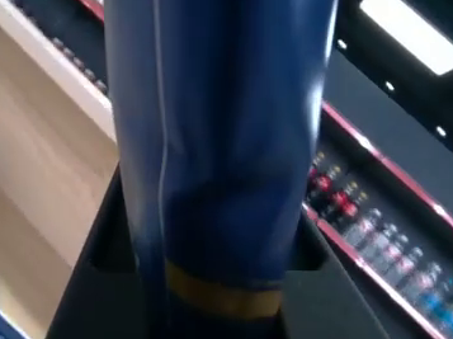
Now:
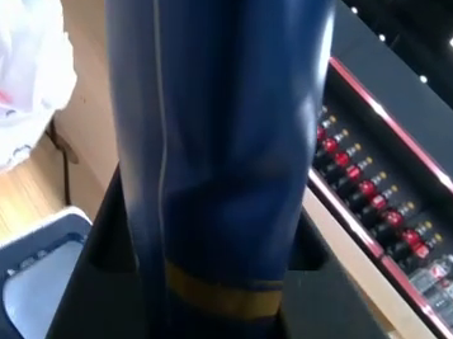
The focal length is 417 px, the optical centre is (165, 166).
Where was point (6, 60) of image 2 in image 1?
out of view
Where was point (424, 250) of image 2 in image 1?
[353, 209]
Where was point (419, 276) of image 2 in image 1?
[350, 231]
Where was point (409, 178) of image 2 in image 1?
[334, 143]
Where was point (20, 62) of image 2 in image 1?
out of view
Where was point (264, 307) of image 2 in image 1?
on the gripper
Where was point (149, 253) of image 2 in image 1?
on the gripper
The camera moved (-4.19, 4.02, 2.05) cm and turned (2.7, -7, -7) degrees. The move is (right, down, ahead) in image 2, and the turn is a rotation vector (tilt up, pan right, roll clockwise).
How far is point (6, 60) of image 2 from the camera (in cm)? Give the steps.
In image 1: out of view, so can't triangulate
Estimated depth ≈ 34.3 cm
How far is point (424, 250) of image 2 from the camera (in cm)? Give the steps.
In image 1: (353, 209)
Lens distortion: small
Corrected for the turn = (353, 209) rotated by (-2.7, 7, 7) degrees = (411, 260)
Parallax in x = 411 - 424 = -13 px
Pixels from centre = 411 - 165 = 246 px
Depth = (focal length * move right - pixels from centre * move ahead) / parallax = (417 * (-4.19) - 246 * 2.05) / (-13) = (-1747.23 - 504.3) / (-13) = -2251.53 / (-13) = 173.2 cm
